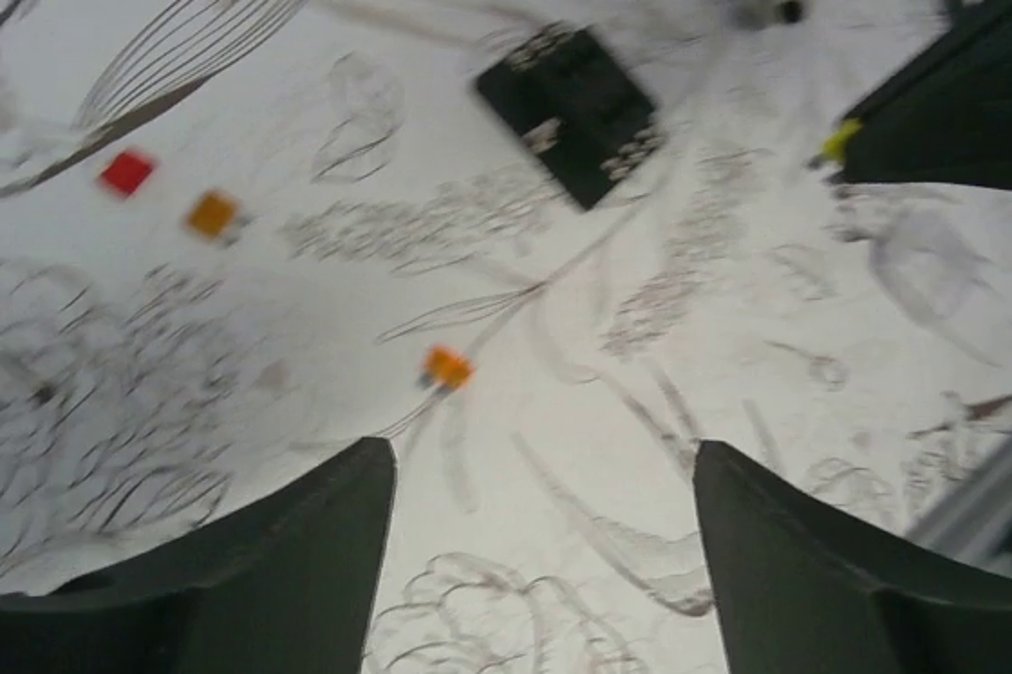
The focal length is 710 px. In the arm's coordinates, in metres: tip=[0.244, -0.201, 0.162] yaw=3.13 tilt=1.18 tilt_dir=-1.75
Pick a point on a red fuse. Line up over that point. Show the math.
Red fuse: at (129, 170)
Going straight down, the gripper lands at: (393, 505)
Gap right in the picture: about -0.112 m
Gap up in the picture: about 0.128 m
Picture right, in the arm's axes = (cos(yaw), sin(yaw)) = (cos(3.13), sin(3.13)) = (-1.000, 0.012)
Picture up, in the arm's axes = (-sin(yaw), cos(yaw)) = (-0.012, -1.000)
Move = gap right * picture right + gap up * picture up = -0.112 * (-1.000, 0.012) + 0.128 * (-0.012, -1.000) = (0.110, -0.129) m
New position = tip + move = (0.244, -0.201) + (0.110, -0.129) = (0.354, -0.330) m
Length of the move = sqrt(0.110^2 + (-0.129)^2) = 0.170 m
Lined up to begin with (within 0.02 m)? 0.170 >= 0.02, so no
